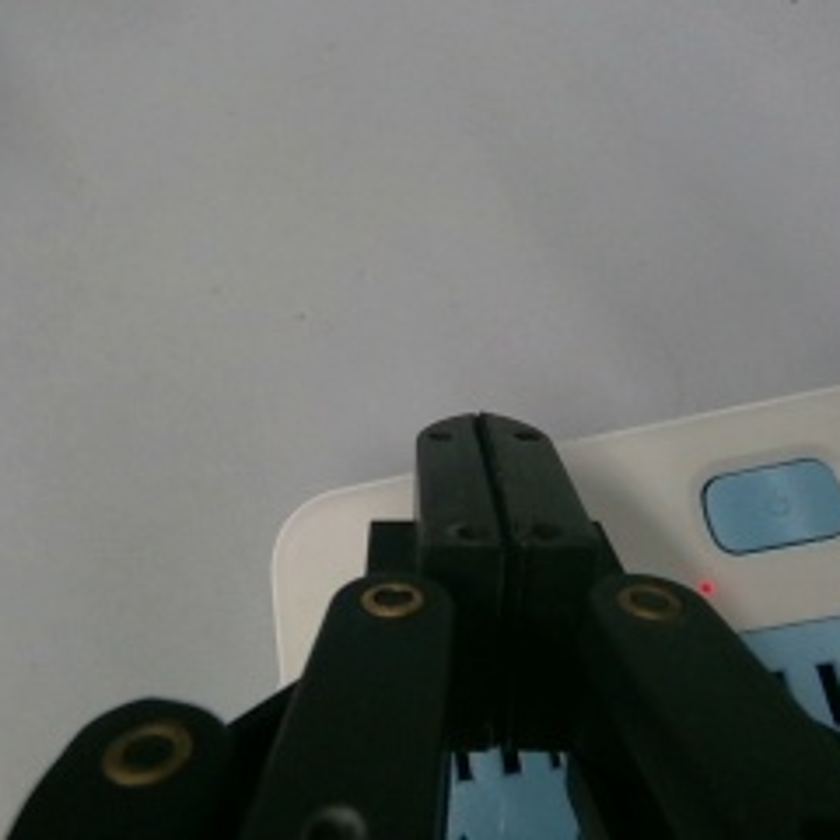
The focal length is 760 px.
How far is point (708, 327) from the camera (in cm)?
14.4
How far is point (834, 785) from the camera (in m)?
0.048
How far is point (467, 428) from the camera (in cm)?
9.9
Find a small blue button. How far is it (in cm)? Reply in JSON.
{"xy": [771, 505], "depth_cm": 10.5}
